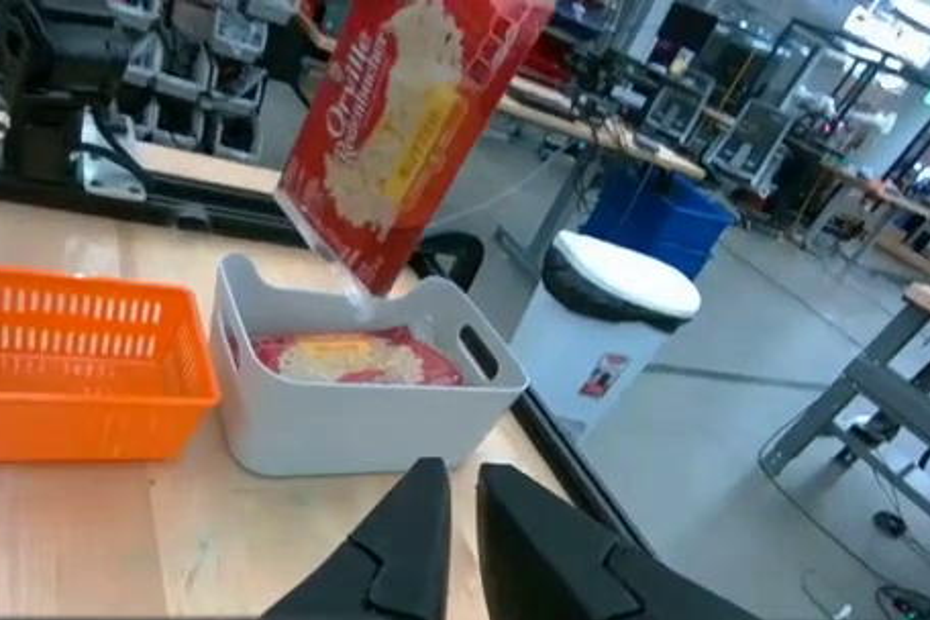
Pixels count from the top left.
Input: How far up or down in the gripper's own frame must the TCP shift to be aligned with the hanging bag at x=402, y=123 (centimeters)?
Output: You'd move 5.6 centimeters up.
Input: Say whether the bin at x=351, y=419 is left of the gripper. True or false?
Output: True.
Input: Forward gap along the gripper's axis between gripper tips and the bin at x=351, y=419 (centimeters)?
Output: About 25.1 centimeters, forward only.
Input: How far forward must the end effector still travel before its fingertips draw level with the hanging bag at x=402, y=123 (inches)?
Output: Looks like 9.7 inches.
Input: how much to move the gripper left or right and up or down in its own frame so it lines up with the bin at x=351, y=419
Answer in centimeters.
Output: Move the gripper 3.6 centimeters left and 10.5 centimeters down.
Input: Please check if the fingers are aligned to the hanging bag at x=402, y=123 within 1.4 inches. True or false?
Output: False.
